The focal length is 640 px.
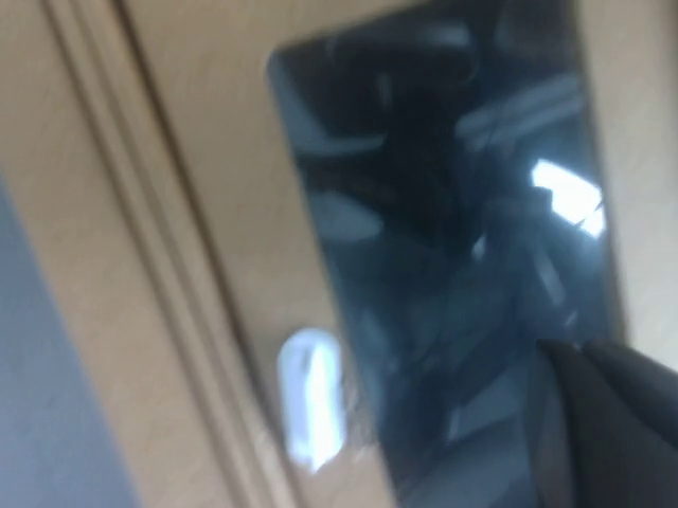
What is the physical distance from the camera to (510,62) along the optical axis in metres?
0.165

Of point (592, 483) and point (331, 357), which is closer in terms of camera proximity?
point (592, 483)

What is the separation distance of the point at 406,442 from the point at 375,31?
0.121 m

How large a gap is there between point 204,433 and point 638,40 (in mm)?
162

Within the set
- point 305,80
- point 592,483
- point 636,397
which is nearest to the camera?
point 592,483

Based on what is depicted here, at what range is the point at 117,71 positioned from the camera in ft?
0.526

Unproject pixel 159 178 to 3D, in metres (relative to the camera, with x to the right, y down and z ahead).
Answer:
(-0.045, -0.022, 0.169)

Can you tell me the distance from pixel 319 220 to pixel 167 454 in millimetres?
87

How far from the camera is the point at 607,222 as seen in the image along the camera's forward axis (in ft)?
0.582

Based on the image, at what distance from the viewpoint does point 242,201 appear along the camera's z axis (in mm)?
172

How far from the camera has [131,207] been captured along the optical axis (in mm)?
173

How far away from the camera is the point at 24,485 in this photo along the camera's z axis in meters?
0.203

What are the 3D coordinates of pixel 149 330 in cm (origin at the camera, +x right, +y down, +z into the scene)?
(-5.2, 2.0, 18.5)

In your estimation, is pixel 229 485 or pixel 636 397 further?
pixel 229 485

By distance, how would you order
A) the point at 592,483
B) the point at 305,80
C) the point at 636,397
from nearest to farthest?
the point at 592,483 < the point at 636,397 < the point at 305,80

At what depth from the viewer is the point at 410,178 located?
174 millimetres

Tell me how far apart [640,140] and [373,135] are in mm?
71

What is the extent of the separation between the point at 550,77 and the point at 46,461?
0.606 feet

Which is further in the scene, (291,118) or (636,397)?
(291,118)

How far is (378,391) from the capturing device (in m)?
0.193

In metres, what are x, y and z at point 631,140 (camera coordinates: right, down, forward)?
(0.080, -0.032, 0.171)

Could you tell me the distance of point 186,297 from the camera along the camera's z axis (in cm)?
18.1

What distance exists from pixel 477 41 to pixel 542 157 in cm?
3.5
